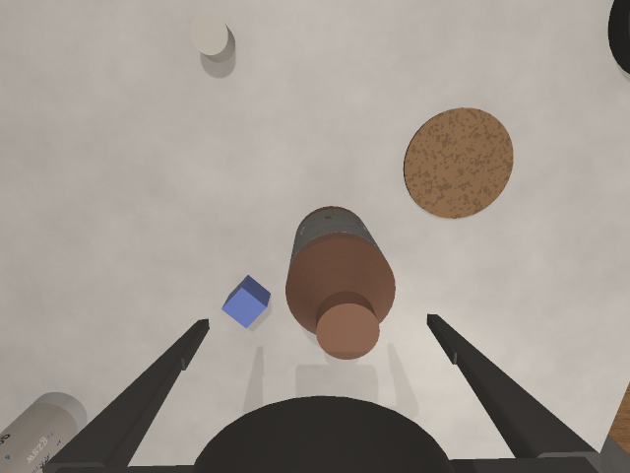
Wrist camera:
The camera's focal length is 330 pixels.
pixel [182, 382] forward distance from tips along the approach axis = 6 inches
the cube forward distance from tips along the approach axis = 5 inches
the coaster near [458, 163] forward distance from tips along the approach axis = 6 inches
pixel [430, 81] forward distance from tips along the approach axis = 6 inches
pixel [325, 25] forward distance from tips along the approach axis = 6 inches
